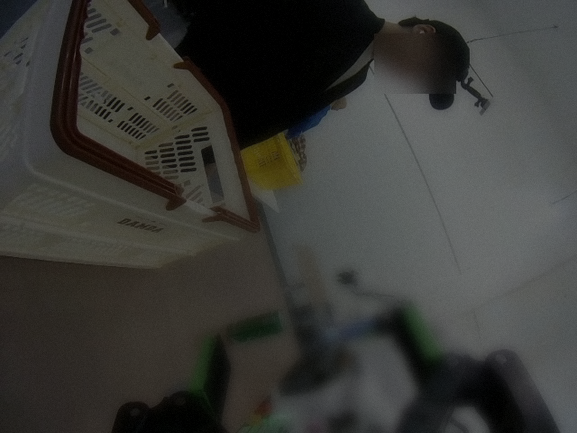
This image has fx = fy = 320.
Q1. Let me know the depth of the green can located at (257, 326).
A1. 69.1 cm

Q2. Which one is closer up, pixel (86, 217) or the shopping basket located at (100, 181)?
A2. The shopping basket located at (100, 181)

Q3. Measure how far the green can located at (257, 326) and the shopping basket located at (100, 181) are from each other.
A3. 55.1 cm

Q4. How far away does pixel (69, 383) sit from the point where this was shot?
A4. 27.5 cm

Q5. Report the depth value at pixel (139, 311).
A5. 44.9 cm

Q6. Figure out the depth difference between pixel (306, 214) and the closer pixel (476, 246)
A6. 96.8 cm

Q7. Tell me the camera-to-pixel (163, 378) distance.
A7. 44.4 cm

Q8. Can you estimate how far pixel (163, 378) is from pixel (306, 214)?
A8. 477.7 cm

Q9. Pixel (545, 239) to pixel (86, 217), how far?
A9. 521.2 cm

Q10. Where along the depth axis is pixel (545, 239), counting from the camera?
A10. 377.5 cm

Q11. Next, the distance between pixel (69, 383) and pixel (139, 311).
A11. 18.2 cm

